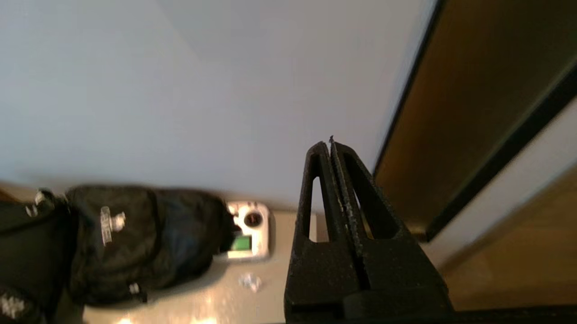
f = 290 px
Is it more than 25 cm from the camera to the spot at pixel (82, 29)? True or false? True
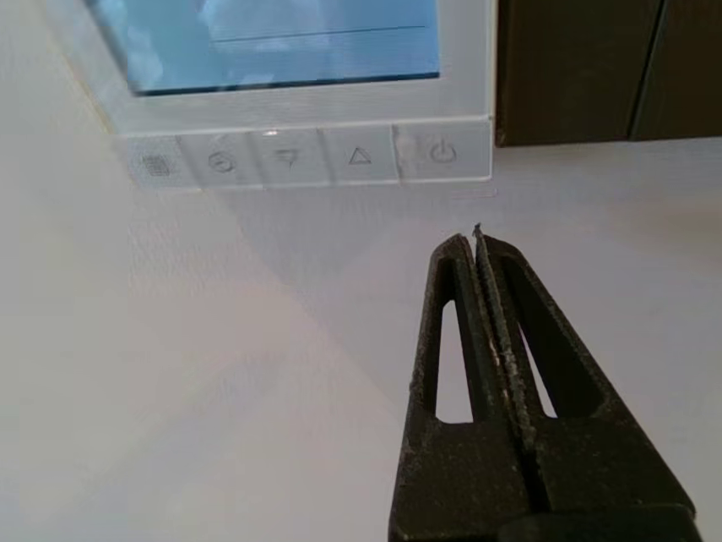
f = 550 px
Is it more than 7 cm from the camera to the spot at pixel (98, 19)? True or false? True
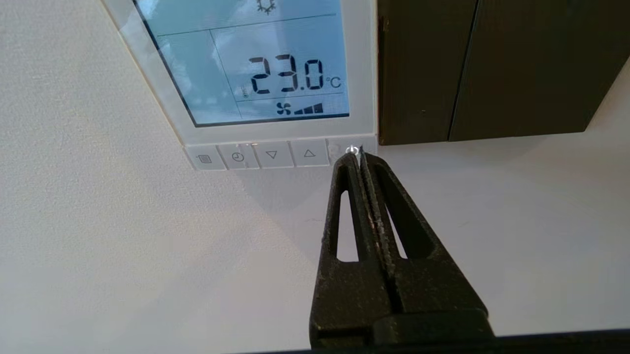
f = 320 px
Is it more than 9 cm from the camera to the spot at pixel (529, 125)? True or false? True
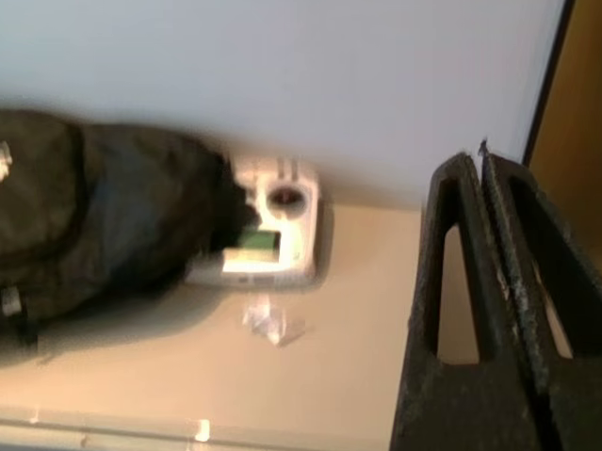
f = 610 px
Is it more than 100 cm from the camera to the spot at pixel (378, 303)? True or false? False
